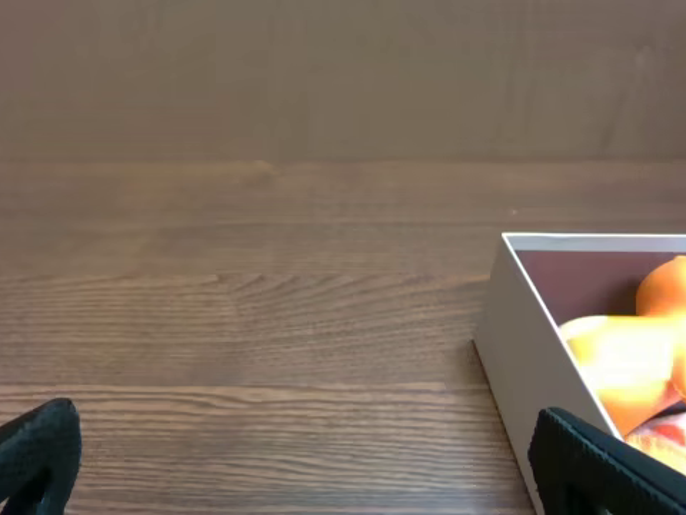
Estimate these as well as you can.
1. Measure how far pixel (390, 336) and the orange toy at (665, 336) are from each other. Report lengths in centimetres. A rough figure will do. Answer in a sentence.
A straight line from pixel (390, 336) to the orange toy at (665, 336) would be 17 cm long.
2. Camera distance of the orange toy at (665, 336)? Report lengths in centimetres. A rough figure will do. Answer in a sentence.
The orange toy at (665, 336) lies at roughly 24 cm from the camera.
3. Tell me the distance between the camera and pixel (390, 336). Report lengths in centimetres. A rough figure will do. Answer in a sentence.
Pixel (390, 336) is at a depth of 35 cm.
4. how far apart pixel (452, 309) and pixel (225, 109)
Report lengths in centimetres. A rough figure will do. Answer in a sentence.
The distance of pixel (452, 309) from pixel (225, 109) is about 37 cm.
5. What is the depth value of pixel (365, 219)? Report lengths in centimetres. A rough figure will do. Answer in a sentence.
Judging by eye, pixel (365, 219) is 49 cm from the camera.
